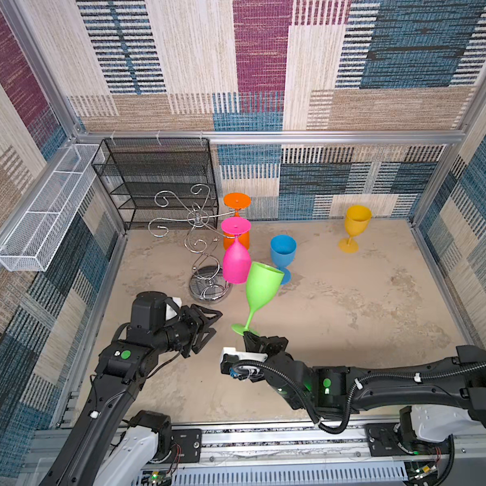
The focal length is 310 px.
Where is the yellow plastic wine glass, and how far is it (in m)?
(357, 220), 1.024 m
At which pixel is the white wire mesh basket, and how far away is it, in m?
(32, 246), 0.709 m
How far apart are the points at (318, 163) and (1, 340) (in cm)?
102.2
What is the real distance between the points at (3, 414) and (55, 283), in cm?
32.3
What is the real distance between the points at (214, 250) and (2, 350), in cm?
54.1
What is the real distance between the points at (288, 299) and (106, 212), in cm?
75.8
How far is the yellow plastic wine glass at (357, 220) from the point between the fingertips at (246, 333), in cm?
55.2
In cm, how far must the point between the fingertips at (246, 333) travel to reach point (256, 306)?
6.6
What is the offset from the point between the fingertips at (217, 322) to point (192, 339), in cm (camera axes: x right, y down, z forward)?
-4.2, 1.6, -9.4
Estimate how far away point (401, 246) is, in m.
1.169
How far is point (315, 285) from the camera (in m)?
1.055
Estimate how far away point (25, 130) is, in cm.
76.4
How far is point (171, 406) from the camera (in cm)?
80.8
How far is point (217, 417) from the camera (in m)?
0.788
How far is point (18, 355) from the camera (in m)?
0.722
